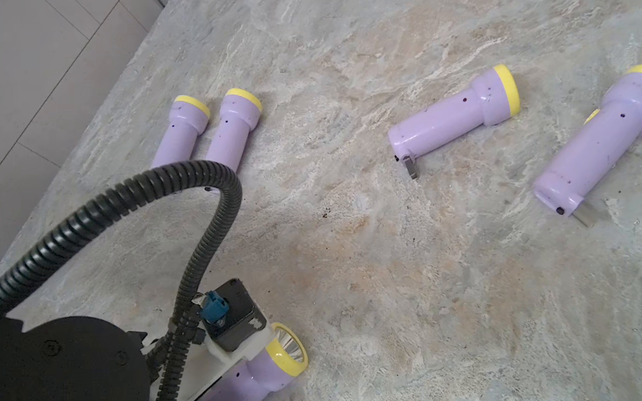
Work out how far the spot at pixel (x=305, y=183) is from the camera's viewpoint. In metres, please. 0.428m from the camera.
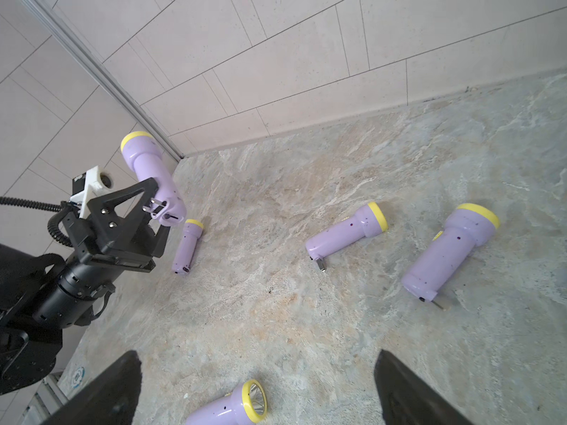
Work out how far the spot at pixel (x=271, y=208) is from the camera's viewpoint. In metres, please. 0.526m from the camera.
